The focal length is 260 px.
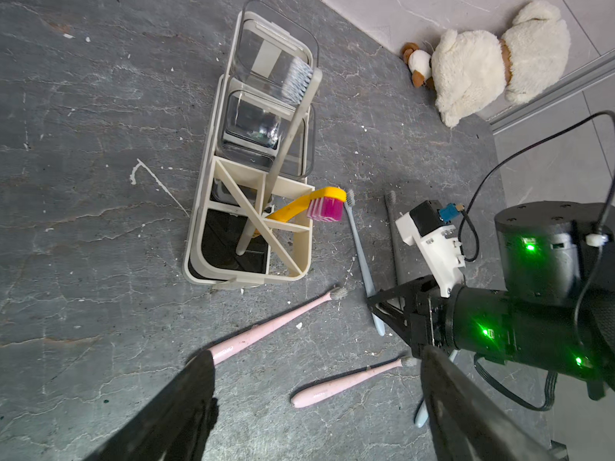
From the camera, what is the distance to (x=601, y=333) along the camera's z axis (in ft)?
0.55

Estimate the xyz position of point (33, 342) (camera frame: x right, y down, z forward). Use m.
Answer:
(-0.200, 0.076, 0.202)

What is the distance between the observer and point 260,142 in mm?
304

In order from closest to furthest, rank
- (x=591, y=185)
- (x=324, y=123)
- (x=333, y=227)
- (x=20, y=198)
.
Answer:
1. (x=20, y=198)
2. (x=333, y=227)
3. (x=324, y=123)
4. (x=591, y=185)

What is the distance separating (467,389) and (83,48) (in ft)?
1.25

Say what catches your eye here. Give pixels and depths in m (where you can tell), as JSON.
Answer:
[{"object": "yellow brush", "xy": [290, 208], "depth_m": 0.179}, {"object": "toothbrush holder", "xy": [246, 275]}]

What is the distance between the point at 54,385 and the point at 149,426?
205mm

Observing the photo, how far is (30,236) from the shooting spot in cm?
21.3

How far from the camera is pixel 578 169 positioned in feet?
1.82

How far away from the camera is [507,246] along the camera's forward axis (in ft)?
0.65

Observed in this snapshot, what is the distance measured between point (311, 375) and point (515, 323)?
0.20m

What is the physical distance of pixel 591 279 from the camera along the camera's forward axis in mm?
170

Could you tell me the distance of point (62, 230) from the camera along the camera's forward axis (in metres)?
0.22

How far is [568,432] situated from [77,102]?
932 mm

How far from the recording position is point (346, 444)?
0.977 ft

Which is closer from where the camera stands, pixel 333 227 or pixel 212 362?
pixel 212 362

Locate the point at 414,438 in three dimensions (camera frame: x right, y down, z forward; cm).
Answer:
(14.1, 25.5, 34.2)

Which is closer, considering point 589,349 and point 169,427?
point 169,427
